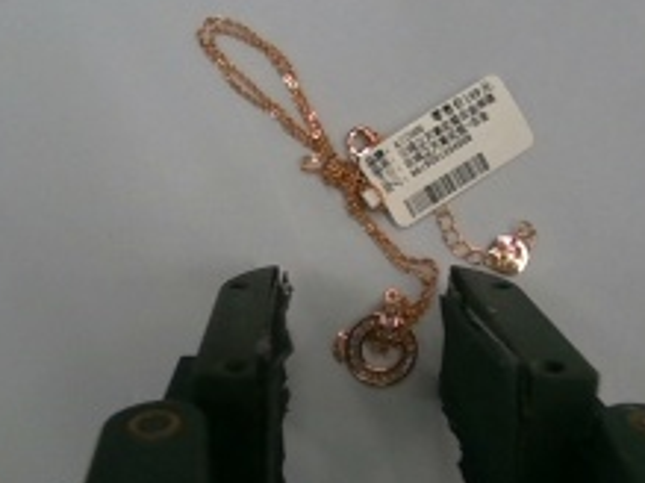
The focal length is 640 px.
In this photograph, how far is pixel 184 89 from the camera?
0.395 feet

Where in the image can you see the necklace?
(337, 178)

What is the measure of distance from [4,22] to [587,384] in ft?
0.39

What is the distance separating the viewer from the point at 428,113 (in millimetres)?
118

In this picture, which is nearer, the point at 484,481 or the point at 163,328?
the point at 484,481

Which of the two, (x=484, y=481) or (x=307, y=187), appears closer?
(x=484, y=481)

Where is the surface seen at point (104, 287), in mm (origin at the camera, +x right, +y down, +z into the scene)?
(-39, 8, 114)

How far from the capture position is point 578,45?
123 mm

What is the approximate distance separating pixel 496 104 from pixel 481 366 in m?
0.06

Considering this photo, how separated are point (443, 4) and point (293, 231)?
51 millimetres

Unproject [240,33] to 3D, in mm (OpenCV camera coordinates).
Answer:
(-15, -39, 122)

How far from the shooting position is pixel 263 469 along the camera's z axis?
71mm

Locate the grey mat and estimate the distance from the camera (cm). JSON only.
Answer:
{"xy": [643, 66], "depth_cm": 12.2}

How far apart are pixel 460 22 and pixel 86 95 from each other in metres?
0.07

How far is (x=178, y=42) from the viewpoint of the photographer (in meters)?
0.12

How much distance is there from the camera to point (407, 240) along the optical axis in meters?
0.12

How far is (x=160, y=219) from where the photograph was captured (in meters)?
0.12

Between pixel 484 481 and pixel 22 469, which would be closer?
pixel 484 481

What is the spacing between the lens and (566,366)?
0.231 feet
